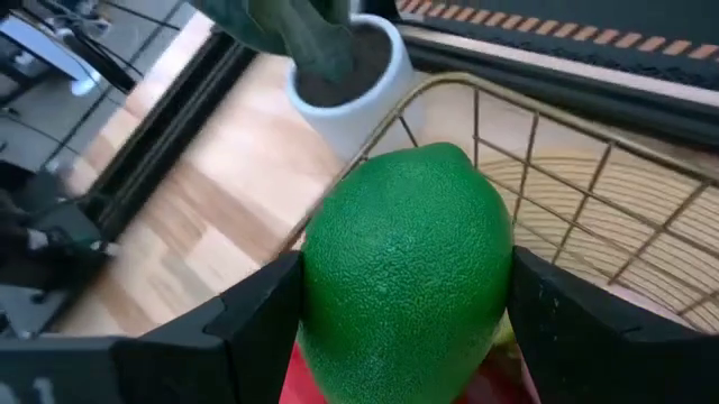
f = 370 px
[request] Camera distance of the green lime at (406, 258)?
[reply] 0.087 meters
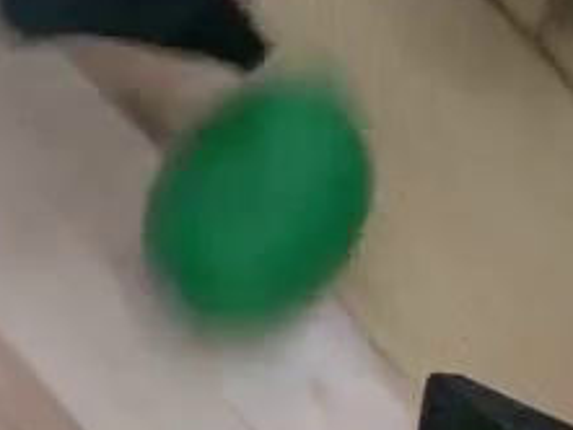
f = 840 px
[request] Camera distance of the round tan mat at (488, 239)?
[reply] 0.320 meters
